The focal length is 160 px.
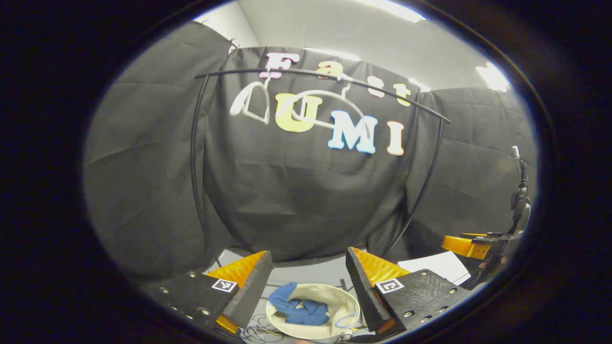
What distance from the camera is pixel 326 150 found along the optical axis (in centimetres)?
100.5

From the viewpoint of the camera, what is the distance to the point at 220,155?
93.8 cm

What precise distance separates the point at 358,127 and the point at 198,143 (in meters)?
1.13

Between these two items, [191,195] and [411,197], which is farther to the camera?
[411,197]

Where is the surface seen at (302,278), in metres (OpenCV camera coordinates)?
(-0.030, 1.077, 1.078)

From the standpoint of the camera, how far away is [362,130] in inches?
39.14

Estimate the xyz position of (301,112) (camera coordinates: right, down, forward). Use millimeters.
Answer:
(-30, -490, 983)

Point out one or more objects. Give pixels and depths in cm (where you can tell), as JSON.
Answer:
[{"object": "blue garment", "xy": [299, 306]}, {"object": "cream round hamper", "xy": [346, 298]}, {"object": "black rail", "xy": [382, 90], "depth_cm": 36.0}]

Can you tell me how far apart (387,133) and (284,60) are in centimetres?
105.1

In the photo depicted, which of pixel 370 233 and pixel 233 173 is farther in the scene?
pixel 370 233

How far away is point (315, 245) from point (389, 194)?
0.83 m

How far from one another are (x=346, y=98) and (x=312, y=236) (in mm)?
1288

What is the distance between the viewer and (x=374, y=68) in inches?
35.23

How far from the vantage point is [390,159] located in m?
1.06

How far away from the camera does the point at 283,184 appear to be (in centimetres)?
103.5

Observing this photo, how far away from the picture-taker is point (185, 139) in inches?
28.05

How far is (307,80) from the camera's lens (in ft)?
3.08

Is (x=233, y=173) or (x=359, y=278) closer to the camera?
(x=359, y=278)
